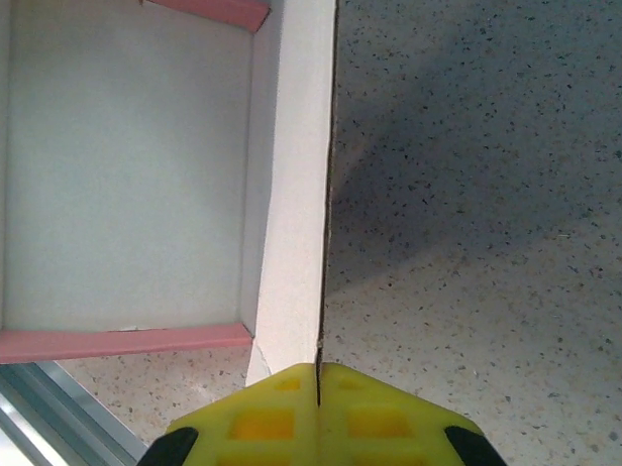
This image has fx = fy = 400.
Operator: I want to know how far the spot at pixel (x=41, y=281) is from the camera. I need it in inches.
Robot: ~8.2 in
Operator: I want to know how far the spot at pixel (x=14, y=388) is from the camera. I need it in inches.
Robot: ~12.0 in
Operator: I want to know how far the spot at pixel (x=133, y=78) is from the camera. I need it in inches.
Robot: ~8.8 in
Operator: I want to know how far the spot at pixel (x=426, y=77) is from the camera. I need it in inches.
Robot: ~10.1 in
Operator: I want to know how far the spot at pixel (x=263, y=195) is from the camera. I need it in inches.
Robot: ~9.5 in
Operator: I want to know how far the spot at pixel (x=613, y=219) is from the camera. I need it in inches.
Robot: ~8.1 in
